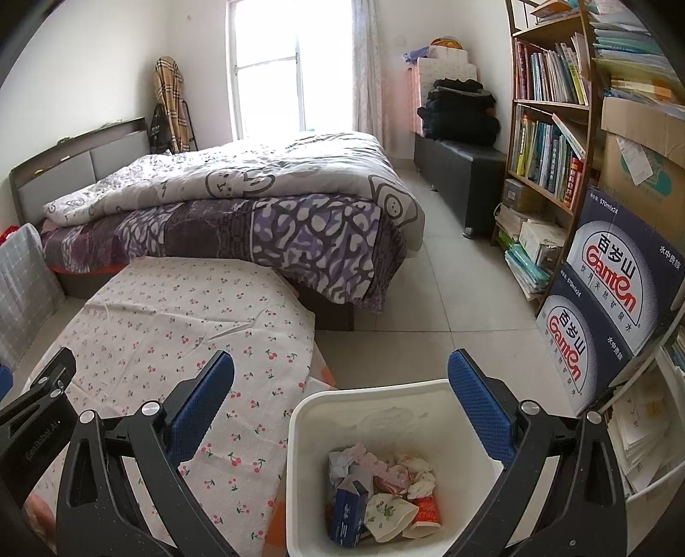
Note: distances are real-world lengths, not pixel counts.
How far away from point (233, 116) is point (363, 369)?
2.688 m

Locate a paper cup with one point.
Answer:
(388, 514)

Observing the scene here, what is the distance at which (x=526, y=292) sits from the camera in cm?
71.6

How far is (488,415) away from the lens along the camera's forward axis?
6.9cm

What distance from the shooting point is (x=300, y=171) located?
0.570 m

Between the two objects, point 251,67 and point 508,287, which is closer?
point 508,287

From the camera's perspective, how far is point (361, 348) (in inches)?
26.30

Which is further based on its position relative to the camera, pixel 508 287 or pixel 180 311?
pixel 508 287

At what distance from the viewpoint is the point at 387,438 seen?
0.363 metres

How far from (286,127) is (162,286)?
7.814 feet

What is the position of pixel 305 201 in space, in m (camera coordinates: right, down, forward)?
(-0.079, -0.168, 0.542)

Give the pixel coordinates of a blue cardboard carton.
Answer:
(349, 510)

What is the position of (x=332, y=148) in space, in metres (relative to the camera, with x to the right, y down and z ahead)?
(-0.040, -0.522, 0.954)

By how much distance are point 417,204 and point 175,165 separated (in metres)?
1.608

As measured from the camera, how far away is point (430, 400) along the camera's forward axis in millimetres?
301

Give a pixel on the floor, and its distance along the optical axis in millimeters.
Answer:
(445, 300), 802 millimeters

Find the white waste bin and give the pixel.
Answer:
(308,463)

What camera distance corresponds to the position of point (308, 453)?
11.03 inches

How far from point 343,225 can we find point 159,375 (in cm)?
42.3

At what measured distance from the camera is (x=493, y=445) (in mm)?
62

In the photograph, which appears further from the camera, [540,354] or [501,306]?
[501,306]
